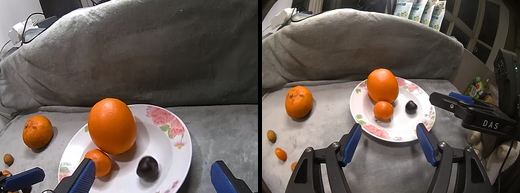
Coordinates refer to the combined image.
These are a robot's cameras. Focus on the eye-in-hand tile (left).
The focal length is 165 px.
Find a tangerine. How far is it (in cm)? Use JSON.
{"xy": [37, 131], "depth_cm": 26.0}
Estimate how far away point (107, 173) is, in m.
0.207
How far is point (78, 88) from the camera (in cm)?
29.9
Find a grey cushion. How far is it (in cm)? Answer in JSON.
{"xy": [172, 47], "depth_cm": 21.4}
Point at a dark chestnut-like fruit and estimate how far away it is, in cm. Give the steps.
Pixel: (147, 167)
Edge pixels: (138, 165), (159, 172)
Apparent size = sqrt((159 - 138)^2 + (172 - 165)^2) = 22 px
Actual size ≈ 2.5 cm
Distance from the camera = focal length * actual size / apparent size = 165 * 2.5 / 22 = 18.8 cm
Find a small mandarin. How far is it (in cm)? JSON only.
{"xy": [100, 162], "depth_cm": 18.7}
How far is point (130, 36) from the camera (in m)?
0.212
